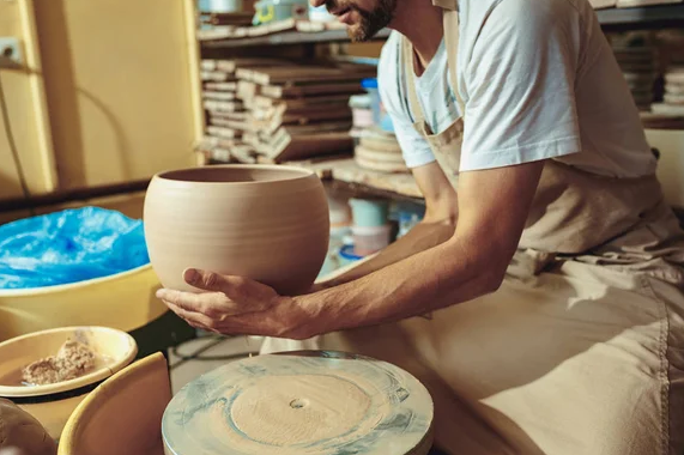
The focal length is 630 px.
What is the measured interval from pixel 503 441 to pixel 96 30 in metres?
2.43

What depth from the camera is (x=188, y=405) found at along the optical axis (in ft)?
3.00

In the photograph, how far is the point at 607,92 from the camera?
1.27 meters

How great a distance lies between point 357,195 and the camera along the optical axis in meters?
2.45

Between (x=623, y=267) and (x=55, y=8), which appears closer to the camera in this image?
(x=623, y=267)

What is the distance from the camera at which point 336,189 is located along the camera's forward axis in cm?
274

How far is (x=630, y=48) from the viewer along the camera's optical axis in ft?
7.15

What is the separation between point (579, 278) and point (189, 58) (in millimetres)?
2263

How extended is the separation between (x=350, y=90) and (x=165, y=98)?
0.91 meters

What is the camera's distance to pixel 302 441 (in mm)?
829

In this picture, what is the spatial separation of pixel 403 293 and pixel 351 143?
163cm

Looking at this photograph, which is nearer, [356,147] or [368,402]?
[368,402]

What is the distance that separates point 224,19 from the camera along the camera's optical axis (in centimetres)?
273

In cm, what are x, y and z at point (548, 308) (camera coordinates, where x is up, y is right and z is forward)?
(-16, 41, 125)

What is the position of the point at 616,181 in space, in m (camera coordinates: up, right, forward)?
(0.10, 0.58, 1.34)

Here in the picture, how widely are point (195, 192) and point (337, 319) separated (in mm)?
314

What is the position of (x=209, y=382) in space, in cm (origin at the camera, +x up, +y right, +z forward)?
(-24, -20, 97)

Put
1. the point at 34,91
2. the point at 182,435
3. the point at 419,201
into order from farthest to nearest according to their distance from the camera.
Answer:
the point at 34,91 > the point at 419,201 > the point at 182,435

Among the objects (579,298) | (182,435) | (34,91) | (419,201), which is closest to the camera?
(182,435)

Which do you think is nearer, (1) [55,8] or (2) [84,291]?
(2) [84,291]

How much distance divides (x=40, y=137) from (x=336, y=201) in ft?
4.13

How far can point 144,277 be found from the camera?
4.65ft

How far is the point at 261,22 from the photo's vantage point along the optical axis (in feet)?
8.58
